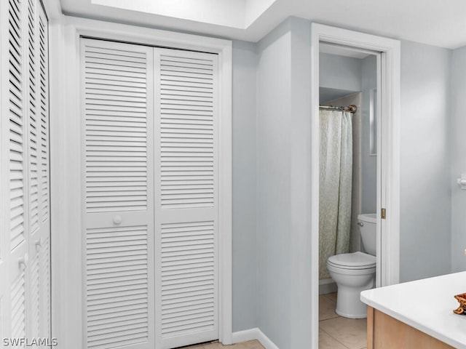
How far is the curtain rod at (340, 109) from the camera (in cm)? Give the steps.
Endpoints: (319, 109), (357, 109)
Real size ≈ 39.5 cm
Size in the image = 357 - 319 = 38 px
Focal length ≈ 330 px
Depth = focal length * real size / size in the image = 330 * 39.5 / 38 = 343.0 cm
